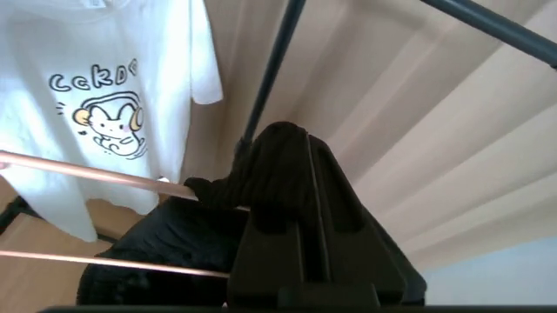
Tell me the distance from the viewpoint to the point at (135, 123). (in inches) 24 inches, roughly.
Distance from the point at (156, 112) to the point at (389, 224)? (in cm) My estimate is 97 centimetres.
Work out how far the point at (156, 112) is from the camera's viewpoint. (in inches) Estimated at 27 inches.
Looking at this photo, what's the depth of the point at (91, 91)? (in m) The depth is 0.49 metres.
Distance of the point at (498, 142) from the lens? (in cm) Close to 66 centimetres.
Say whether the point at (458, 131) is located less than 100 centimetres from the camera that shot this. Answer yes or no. yes
